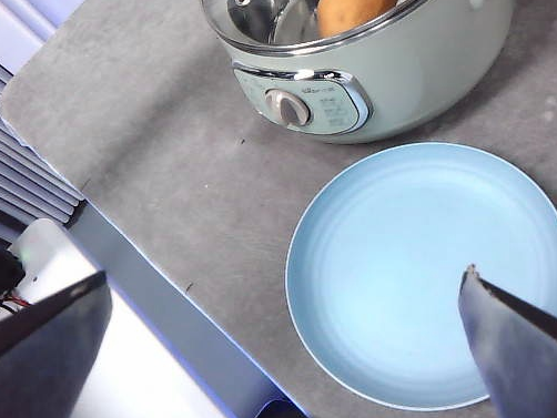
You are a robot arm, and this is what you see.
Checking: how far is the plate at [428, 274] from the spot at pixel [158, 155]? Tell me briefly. About 33.3 cm.
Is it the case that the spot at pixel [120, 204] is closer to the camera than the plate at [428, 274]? no
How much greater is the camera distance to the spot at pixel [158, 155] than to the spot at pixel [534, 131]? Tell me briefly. 17.7 cm behind.
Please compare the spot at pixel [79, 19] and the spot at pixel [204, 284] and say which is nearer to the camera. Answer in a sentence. I'd say the spot at pixel [204, 284].
